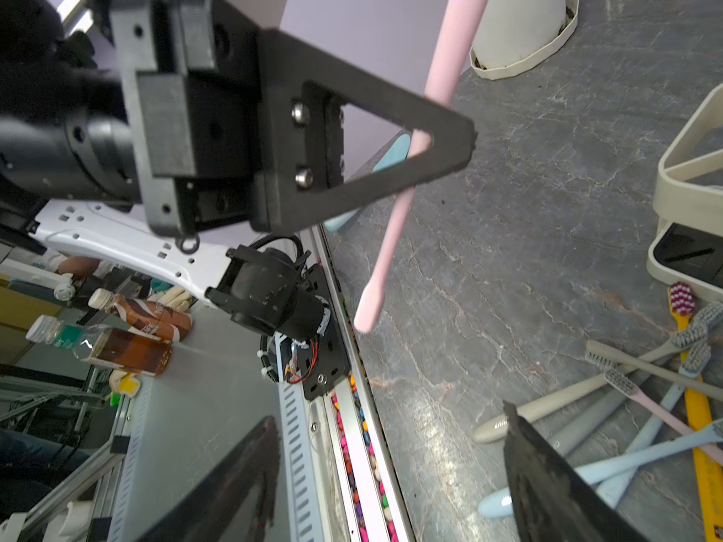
* **extra depth of the spot at pixel [200, 318] over the spot at pixel [441, 442]:** 40.8 cm
* **the spot at pixel [645, 161] → the spot at pixel [255, 432] length:** 38.7 cm
* **farthest of the spot at pixel [645, 161] and the spot at pixel [255, 432]:** the spot at pixel [645, 161]
